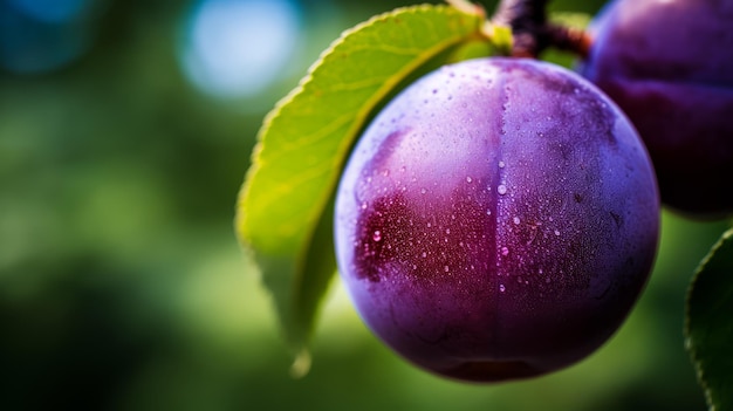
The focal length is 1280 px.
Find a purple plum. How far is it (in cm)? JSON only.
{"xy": [497, 219], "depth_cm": 19.3}
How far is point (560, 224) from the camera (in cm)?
19.3
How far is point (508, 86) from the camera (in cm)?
20.4
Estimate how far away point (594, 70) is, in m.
0.24
